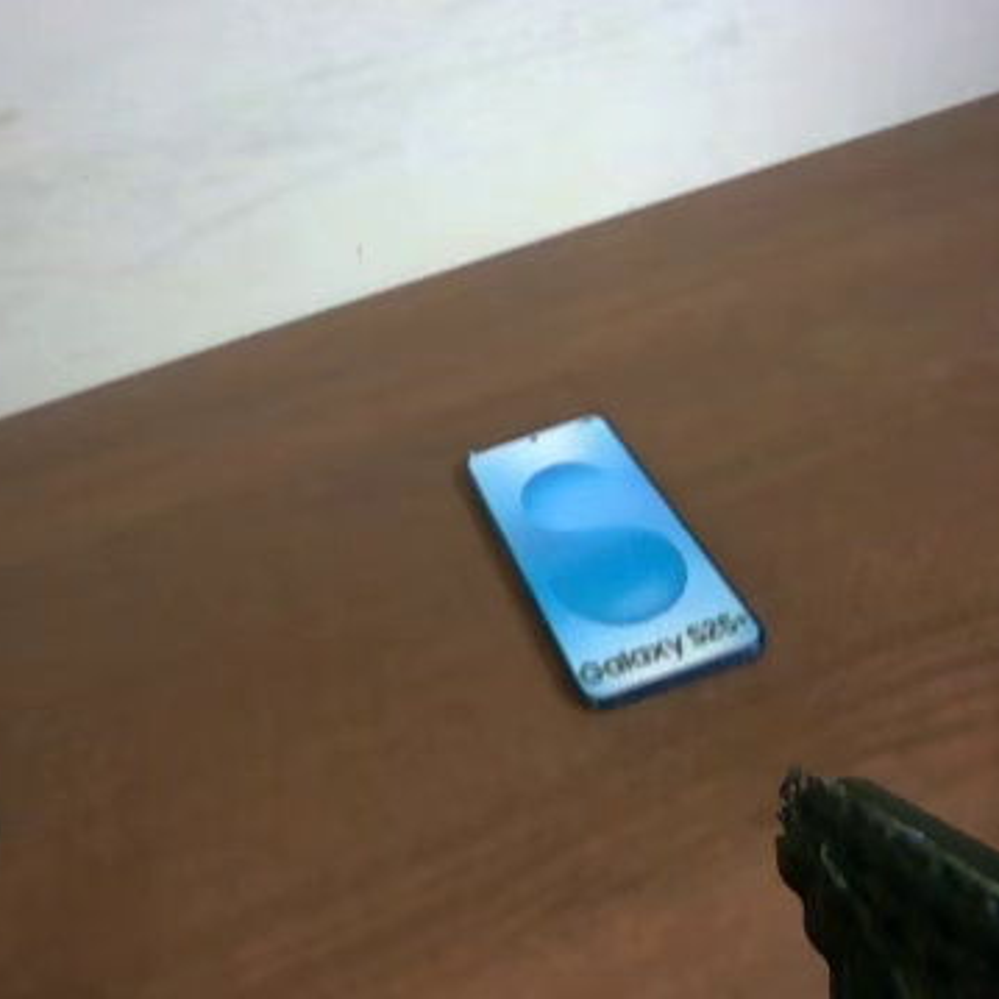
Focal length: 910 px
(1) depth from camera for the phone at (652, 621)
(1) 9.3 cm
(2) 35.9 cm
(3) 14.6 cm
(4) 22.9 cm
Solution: 2
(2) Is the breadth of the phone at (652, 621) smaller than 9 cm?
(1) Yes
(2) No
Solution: 1
